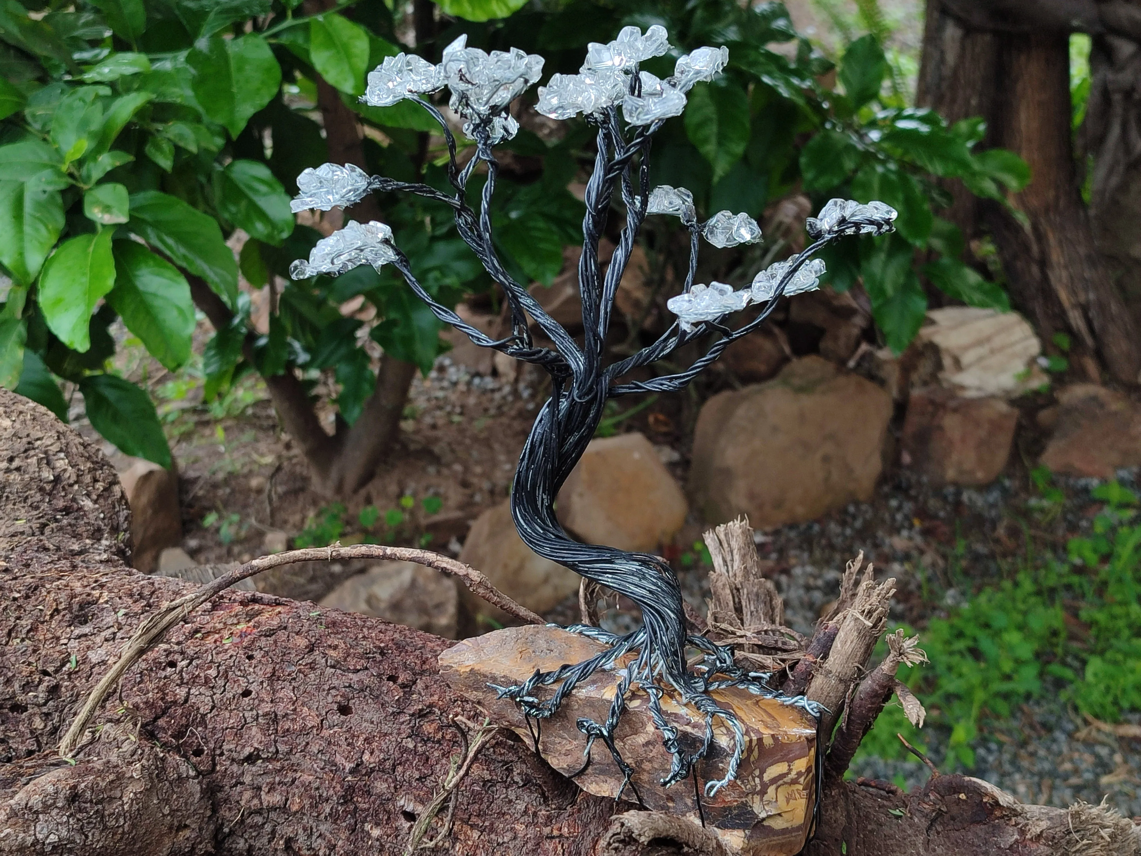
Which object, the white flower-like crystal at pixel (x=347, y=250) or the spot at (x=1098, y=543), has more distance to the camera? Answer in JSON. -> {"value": "spot at (x=1098, y=543)"}
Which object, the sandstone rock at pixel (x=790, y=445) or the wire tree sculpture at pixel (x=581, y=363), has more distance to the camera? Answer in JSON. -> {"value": "sandstone rock"}
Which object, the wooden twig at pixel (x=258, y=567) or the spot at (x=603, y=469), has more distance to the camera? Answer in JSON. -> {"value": "spot at (x=603, y=469)"}
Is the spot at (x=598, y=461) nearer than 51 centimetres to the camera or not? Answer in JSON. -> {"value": false}
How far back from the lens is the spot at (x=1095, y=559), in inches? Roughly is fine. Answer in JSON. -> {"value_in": 44}
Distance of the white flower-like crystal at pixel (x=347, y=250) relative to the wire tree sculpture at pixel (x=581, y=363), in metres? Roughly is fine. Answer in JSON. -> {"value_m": 0.10}
